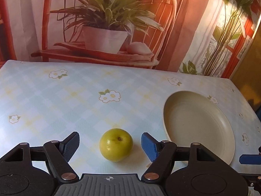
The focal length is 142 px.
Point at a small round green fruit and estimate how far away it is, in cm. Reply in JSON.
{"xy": [116, 144], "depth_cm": 17.5}
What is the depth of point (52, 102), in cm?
25.8
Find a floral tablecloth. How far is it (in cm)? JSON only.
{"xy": [47, 102], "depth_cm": 25.6}
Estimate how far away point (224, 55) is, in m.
0.464
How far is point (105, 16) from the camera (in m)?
0.359
